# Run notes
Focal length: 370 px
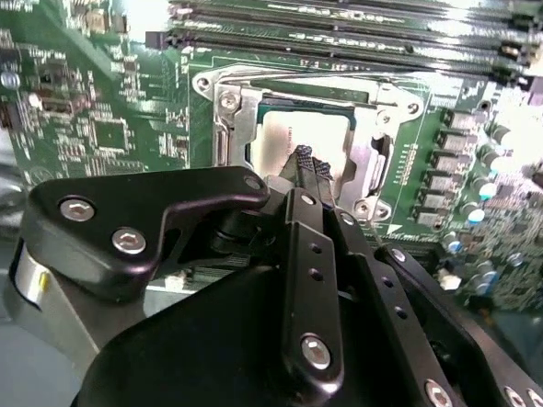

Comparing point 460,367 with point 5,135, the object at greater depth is point 5,135.
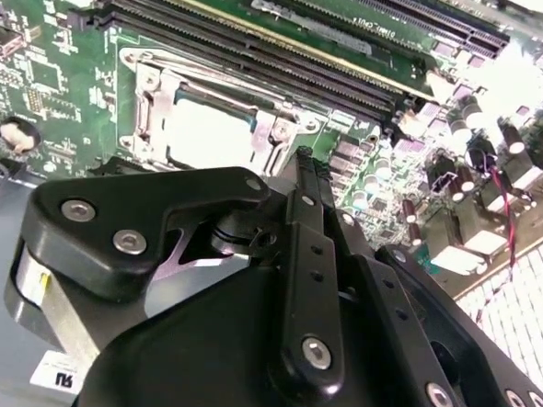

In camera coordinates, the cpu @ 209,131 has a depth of 7.5 inches.
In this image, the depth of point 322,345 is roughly 2.5 inches.
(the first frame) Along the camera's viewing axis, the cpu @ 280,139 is 6.5 inches out.
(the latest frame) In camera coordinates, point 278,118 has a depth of 7.1 inches.
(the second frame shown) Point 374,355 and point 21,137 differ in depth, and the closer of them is point 374,355.
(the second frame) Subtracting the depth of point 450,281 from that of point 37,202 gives -5.8 inches.
